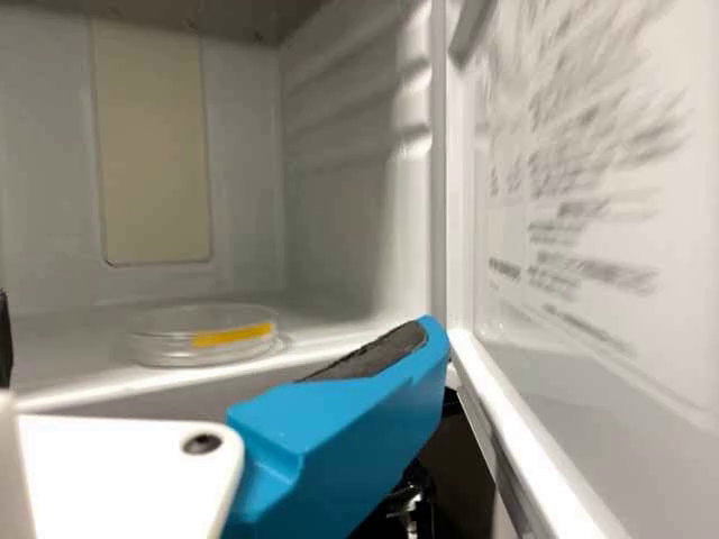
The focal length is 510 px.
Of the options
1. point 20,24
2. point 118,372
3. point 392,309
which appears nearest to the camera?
point 118,372

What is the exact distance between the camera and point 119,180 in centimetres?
50.3

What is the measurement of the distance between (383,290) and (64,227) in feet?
1.055

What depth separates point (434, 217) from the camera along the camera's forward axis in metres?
0.321

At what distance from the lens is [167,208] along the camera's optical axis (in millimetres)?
526

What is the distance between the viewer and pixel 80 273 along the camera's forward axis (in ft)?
1.634

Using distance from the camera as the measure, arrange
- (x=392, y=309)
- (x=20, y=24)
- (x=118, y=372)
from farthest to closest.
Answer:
1. (x=20, y=24)
2. (x=392, y=309)
3. (x=118, y=372)

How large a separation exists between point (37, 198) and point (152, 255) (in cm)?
11.2

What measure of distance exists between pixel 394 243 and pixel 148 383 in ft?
0.616

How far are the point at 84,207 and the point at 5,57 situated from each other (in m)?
0.145

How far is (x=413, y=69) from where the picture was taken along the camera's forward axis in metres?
0.336

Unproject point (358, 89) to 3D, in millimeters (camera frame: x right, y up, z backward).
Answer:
(0, 144, -408)

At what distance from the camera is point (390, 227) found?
37.4cm

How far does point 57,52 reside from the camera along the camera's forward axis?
467mm

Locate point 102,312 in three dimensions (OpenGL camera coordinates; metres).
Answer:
(-0.242, -0.042, -0.481)

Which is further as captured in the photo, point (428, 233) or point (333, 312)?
point (333, 312)

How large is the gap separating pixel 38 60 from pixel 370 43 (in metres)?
0.309

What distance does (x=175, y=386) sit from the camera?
26.9 cm

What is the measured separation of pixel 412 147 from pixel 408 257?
2.95 inches

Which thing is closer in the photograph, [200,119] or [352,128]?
[352,128]

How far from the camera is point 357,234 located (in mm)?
424

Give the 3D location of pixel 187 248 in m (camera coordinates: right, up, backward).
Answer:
(-0.183, 0.021, -0.541)

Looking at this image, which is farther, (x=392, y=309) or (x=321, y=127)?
(x=321, y=127)
